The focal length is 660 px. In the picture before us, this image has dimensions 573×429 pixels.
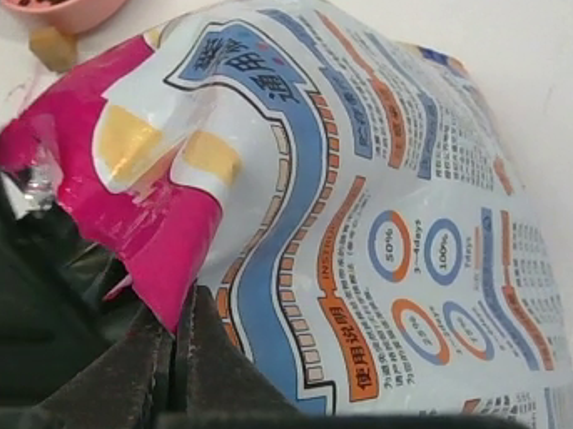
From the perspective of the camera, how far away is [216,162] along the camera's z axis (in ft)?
0.488

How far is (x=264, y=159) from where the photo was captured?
164 millimetres

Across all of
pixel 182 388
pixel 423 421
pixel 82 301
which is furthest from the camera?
pixel 82 301

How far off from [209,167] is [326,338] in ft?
0.229

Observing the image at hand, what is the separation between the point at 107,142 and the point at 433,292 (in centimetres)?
14.2

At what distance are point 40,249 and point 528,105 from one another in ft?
1.197

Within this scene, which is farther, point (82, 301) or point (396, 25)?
point (396, 25)

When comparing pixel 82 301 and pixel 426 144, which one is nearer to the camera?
pixel 82 301

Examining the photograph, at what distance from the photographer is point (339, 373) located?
19.0cm

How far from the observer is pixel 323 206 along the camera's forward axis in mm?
197

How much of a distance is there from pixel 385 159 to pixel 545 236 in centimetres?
25.5

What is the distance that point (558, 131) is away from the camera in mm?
461

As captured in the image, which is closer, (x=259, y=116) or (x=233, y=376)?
(x=233, y=376)

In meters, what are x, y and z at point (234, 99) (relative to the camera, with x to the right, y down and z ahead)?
(-0.013, -0.029, 0.164)

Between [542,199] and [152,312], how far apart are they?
0.382 m

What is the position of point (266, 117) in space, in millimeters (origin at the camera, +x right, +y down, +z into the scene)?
(-5, -25, 168)

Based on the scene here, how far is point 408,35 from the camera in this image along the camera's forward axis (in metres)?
0.490

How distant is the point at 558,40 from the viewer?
478 millimetres

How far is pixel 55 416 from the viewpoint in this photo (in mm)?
75

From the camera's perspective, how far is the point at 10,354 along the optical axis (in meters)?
0.201

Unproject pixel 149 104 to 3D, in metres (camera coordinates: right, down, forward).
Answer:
(-0.034, -0.027, 0.159)

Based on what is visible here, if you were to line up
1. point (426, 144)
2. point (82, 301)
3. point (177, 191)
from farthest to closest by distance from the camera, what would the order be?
point (426, 144)
point (82, 301)
point (177, 191)

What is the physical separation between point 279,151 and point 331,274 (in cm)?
5.1
